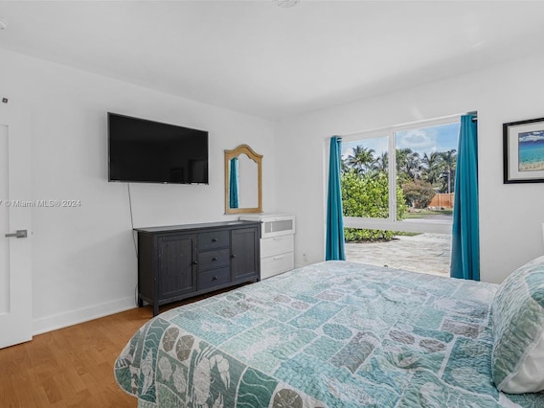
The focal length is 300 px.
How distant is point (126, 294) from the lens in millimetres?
3241

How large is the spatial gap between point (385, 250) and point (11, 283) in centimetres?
396

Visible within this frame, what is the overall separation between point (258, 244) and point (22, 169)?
2.60 meters

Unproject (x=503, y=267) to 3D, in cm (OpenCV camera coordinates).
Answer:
(223, 62, 298)

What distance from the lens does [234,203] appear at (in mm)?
4374

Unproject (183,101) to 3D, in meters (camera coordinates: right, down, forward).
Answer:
(-1.11, -1.29, 3.74)

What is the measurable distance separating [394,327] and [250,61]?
245cm

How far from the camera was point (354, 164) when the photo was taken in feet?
13.8

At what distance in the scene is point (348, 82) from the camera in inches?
131

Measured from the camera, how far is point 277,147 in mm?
4937

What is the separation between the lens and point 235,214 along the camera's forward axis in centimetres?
437

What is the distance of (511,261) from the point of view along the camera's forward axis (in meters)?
2.93

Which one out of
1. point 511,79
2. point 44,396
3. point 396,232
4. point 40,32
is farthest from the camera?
point 396,232

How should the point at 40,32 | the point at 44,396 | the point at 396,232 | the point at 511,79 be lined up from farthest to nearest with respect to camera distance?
1. the point at 396,232
2. the point at 511,79
3. the point at 40,32
4. the point at 44,396

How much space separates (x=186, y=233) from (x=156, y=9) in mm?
2014

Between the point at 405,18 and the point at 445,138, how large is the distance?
1739 mm

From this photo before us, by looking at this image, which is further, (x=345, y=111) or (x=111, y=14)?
(x=345, y=111)

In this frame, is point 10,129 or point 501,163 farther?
point 501,163

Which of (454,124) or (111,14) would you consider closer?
(111,14)

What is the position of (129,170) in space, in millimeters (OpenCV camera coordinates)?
(-1457, -338, 3051)

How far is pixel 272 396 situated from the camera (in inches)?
38.1

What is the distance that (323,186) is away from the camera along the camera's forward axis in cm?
438

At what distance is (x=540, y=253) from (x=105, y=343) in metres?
3.88
